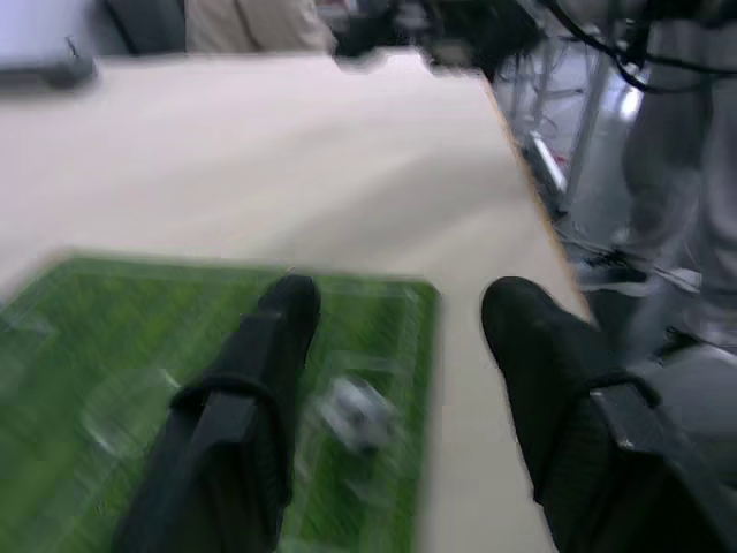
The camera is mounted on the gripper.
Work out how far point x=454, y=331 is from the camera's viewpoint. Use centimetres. 21.6 cm
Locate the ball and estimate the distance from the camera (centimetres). x=356, y=409, 18.2 cm
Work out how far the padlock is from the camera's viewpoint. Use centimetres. No padlock in this image
